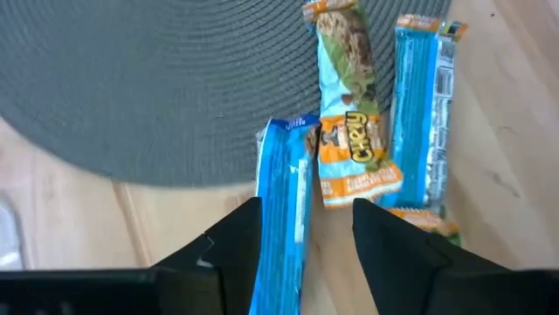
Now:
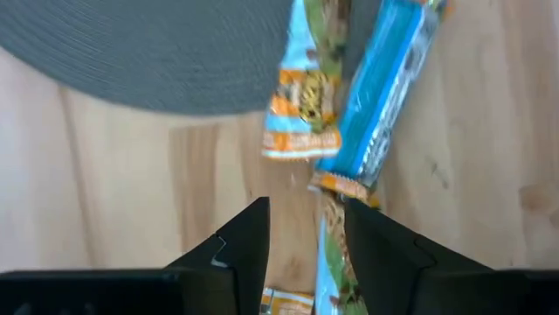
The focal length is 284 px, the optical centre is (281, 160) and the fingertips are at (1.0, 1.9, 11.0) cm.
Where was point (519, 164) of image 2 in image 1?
out of view
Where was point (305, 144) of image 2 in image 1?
[364, 185]
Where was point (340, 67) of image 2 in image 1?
[376, 104]
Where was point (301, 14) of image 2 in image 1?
[329, 66]
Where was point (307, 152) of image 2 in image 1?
[369, 192]
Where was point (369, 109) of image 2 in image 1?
[416, 136]
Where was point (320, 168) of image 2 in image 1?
[382, 206]
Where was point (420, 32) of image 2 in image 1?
[442, 56]
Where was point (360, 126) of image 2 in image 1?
[412, 154]
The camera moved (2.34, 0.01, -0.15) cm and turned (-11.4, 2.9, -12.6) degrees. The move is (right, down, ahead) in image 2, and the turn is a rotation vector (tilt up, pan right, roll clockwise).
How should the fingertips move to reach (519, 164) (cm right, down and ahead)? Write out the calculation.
Same point in image 1: out of view, so can't triangulate
Estimated depth ≈ 18.7 cm
Right of the camera ≈ 15.9 cm
Down from the camera ≈ 0.3 cm
Offset = (right, down, depth) - fingertips = (15.9, 0.3, 18.7) - (1.0, 1.9, 11.0) = (14.9, -1.6, 7.7) cm
Is that point where the fingertips would close? no
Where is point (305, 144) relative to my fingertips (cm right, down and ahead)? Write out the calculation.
Same point in image 1: (364, 185)
Lens distortion: small
With the camera's turn undone = (364, 185) rotated by (11.4, -2.9, 12.6) degrees = (347, 145)
Parallax in x = 347 - 305 = 42 px
Pixels from centre = 347 - 281 = 66 px
Depth = (focal length × move right - pixels from centre × move ahead) / parallax = (284 × 2.34 - 66 × (-0.15)) / 42 = (664.56 - (-9.9)) / 42 = 674.46 / 42 = 16.1 cm
Right of the camera = (x - centre x) × depth / focal length = (305 - 281) × 16.1 / 284 = 1.4 cm
Down from the camera = (y - centre y) × depth / focal length = (144 - 160) × 16.1 / 284 = -0.9 cm
Offset = (right, down, depth) - fingertips = (1.4, -0.9, 16.1) - (1.0, 1.9, 11.0) = (0.4, -2.8, 5.1) cm
Is that point where the fingertips would close? no
